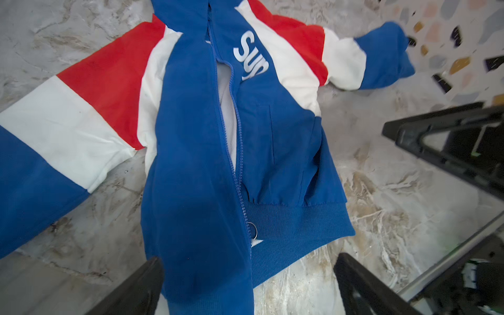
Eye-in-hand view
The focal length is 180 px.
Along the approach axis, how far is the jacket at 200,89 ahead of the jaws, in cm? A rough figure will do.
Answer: Around 21 centimetres forward.
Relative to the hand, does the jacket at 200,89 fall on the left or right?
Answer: From what I can see, left.
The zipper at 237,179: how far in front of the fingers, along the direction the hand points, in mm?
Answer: Approx. 139 millimetres.
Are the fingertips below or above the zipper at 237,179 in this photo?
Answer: In the photo, the fingertips are below the zipper at 237,179.
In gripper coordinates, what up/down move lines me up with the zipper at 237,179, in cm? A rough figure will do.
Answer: It's 3 centimetres down.
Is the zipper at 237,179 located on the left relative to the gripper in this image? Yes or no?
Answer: yes
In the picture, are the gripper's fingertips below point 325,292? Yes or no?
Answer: No.
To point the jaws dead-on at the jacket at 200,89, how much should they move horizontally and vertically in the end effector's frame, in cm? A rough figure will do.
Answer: Shift 7 centimetres left and 7 centimetres up.
